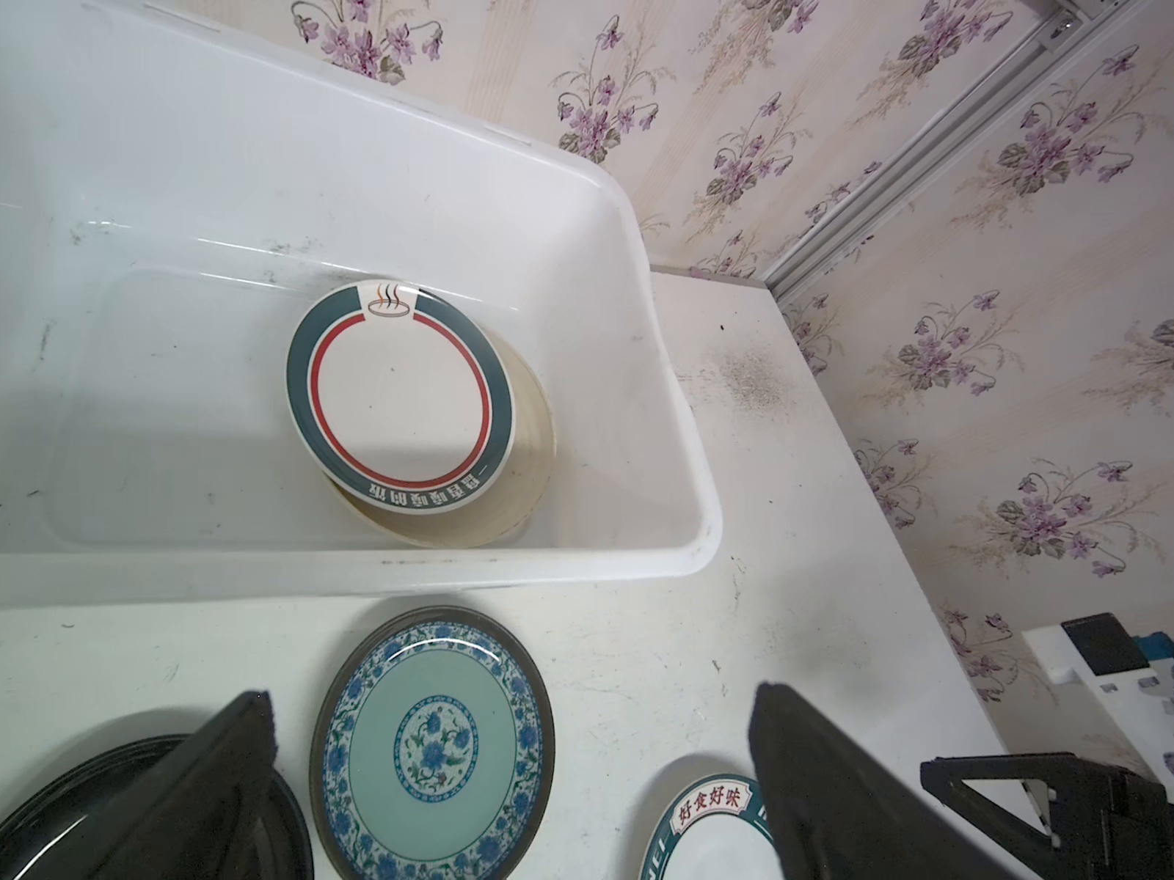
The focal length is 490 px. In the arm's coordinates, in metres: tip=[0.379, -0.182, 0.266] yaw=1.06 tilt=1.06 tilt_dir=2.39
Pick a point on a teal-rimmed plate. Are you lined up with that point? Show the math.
Teal-rimmed plate: at (403, 397)
Where the gripper would land if lowered straight down: (353, 741)
Error right in the picture ~ -0.001 m
Error up in the picture ~ 0.217 m
Picture right, in the arm's axes = (cos(yaw), sin(yaw)) = (cos(1.06), sin(1.06)) = (0.489, 0.872)
Picture up, in the arm's axes = (-sin(yaw), cos(yaw)) = (-0.872, 0.489)
Move = error right * picture right + error up * picture up = -0.001 * (0.489, 0.872) + 0.217 * (-0.872, 0.489) = (-0.190, 0.105) m
Target = tip + move = (0.379, -0.182) + (-0.190, 0.105) = (0.189, -0.077) m
Length of the move = sqrt((-0.190)**2 + 0.105**2) = 0.217 m
Lined up (within 0.02 m)? 0.217 >= 0.02, so no
